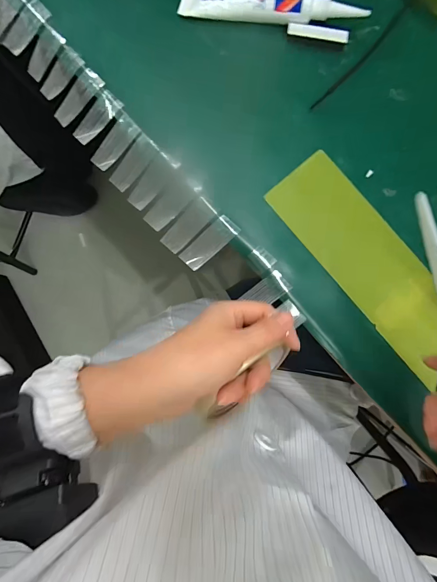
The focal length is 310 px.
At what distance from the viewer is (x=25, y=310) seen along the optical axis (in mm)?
966

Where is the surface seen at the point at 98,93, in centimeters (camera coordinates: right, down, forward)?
(-10.3, -16.9, 26.6)

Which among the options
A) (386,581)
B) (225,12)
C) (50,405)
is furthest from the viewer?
(225,12)

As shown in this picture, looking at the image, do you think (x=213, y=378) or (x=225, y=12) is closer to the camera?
(x=213, y=378)

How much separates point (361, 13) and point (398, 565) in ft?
1.363

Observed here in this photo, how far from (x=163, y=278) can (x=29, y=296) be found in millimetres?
424

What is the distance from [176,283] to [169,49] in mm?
764

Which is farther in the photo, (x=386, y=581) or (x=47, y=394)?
(x=386, y=581)

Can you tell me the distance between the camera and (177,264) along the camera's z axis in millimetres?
1003

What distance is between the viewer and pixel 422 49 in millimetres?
272

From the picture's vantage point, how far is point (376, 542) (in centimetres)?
22.0

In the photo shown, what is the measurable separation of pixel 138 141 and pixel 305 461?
31.5 cm

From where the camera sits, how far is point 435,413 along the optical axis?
0.685ft

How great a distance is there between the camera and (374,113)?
27.4 cm

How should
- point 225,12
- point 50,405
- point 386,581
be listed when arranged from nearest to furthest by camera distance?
point 50,405 → point 386,581 → point 225,12

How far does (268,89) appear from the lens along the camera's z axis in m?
0.284

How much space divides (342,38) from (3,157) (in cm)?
55.2

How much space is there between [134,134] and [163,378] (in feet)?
0.665

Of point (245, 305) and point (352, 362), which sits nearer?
point (245, 305)

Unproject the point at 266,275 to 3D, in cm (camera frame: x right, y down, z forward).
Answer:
(4.1, -1.3, 26.3)

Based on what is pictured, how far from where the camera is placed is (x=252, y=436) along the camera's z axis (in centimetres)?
25.5

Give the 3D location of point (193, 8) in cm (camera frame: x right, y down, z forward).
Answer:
(-2.1, -24.0, 26.4)

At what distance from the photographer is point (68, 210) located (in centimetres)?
93.1
